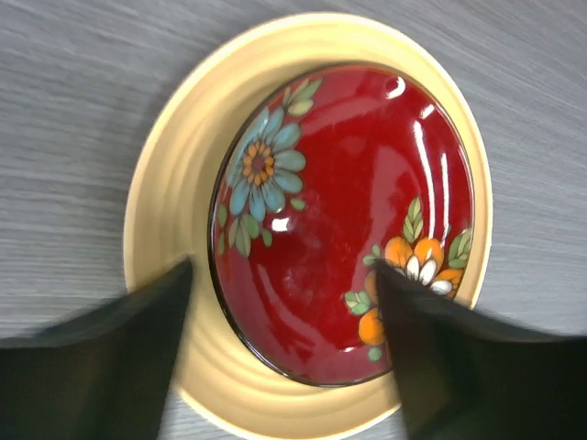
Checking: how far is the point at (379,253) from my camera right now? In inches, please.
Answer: 7.7 inches
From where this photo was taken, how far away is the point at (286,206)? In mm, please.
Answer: 165 millimetres
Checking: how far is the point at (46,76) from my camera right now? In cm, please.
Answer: 13.0 centimetres
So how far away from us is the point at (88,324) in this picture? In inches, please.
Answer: 3.2 inches
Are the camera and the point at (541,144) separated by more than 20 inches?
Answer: no
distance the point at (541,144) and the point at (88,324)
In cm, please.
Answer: 31.8 centimetres
